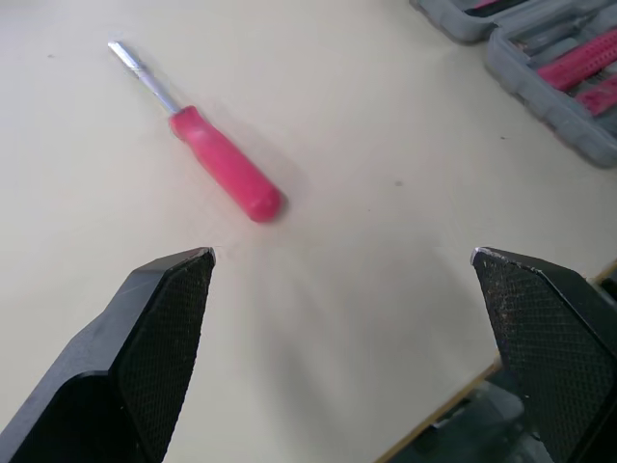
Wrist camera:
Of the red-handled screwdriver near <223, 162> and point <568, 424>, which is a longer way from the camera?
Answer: the red-handled screwdriver near <223, 162>
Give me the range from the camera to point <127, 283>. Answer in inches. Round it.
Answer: 3 inches
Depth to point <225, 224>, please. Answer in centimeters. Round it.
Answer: 20 centimeters
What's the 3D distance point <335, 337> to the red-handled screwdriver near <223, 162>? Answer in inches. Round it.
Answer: 4 inches
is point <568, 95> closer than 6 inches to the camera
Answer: no
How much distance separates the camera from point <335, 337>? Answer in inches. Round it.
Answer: 7 inches
